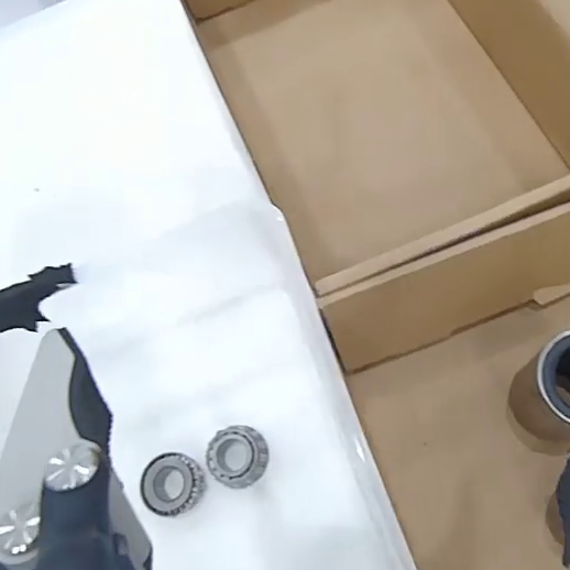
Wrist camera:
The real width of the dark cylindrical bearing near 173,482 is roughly 4 centimetres.
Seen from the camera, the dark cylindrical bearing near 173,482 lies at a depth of 33 centimetres.
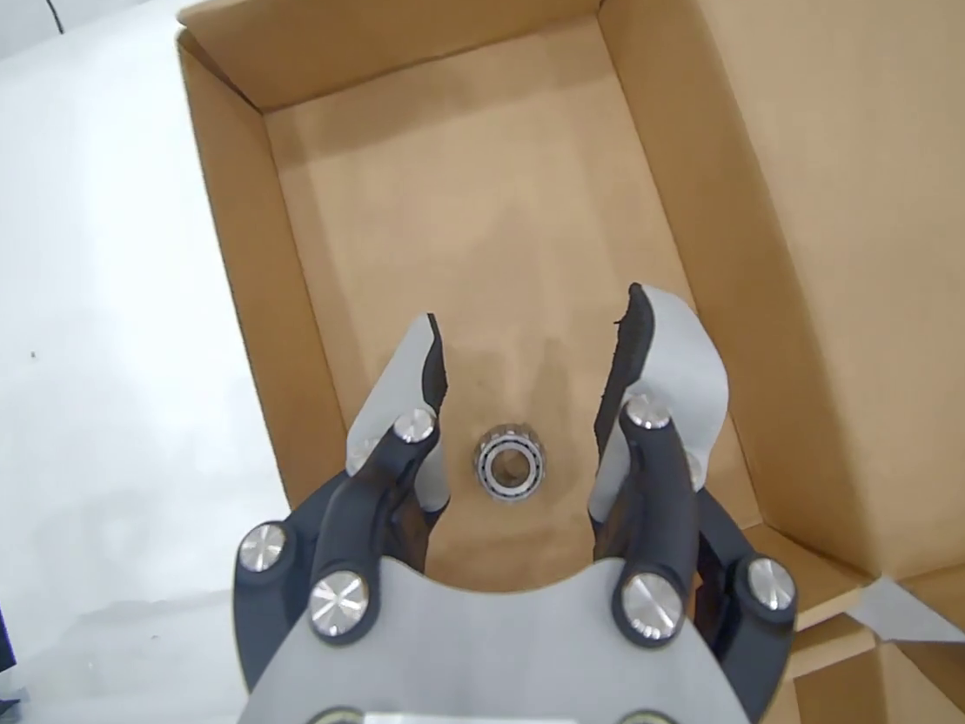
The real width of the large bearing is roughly 3 centimetres.
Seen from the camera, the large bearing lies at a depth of 21 centimetres.
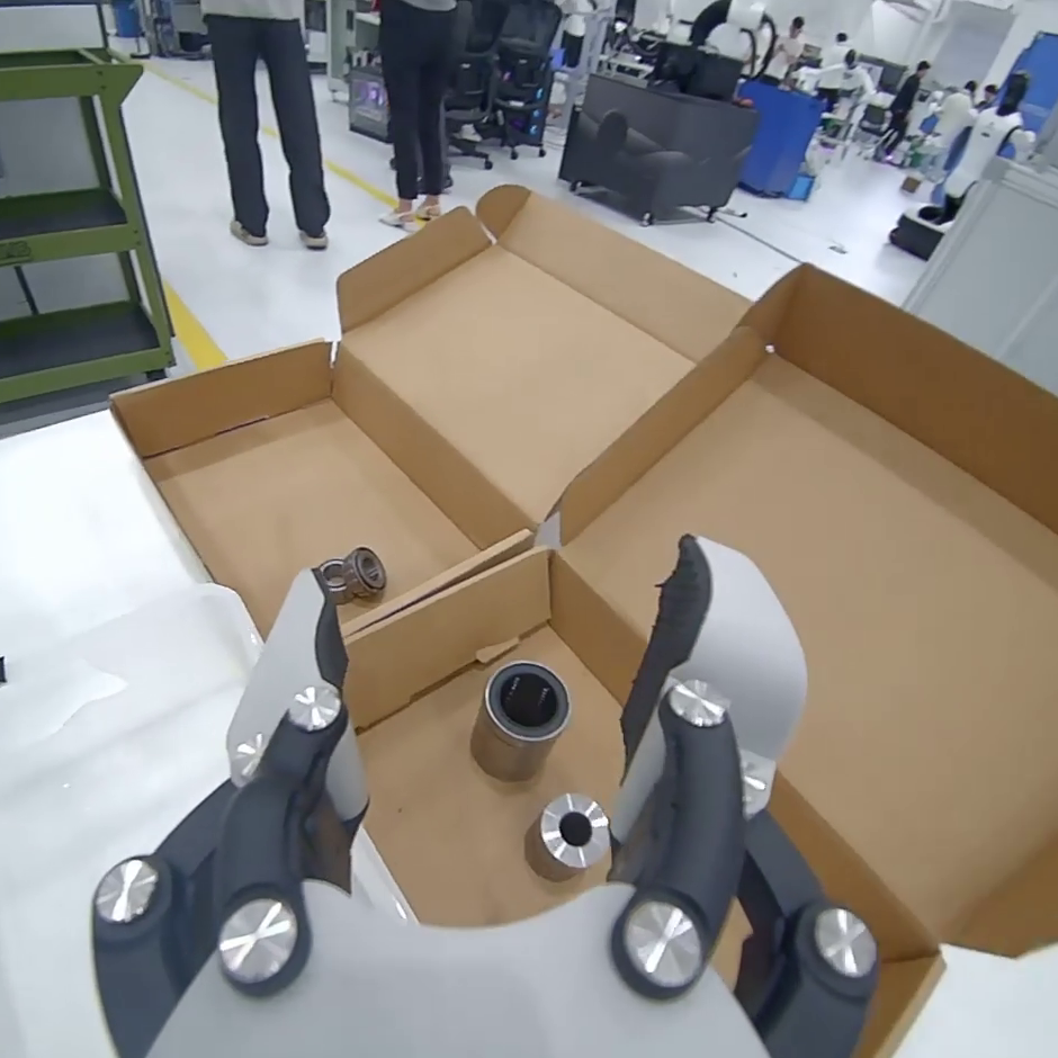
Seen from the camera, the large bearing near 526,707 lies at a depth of 33 centimetres.
